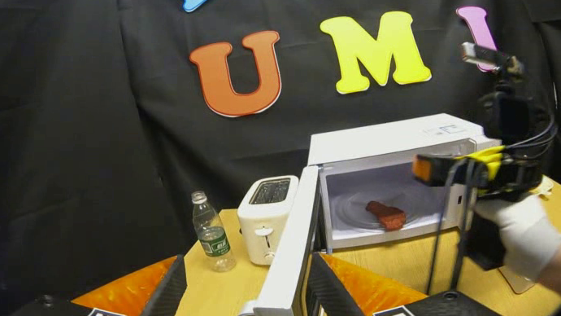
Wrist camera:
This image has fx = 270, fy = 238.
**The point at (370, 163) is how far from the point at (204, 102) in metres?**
0.575 meters.

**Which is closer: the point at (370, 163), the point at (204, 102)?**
The point at (370, 163).

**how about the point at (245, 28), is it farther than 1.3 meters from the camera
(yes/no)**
No.

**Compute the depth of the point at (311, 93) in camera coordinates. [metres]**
0.785 meters.

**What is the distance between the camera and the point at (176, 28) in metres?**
0.732 meters.

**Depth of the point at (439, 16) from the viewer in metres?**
0.662 meters.

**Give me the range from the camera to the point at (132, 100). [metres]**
0.753 meters.

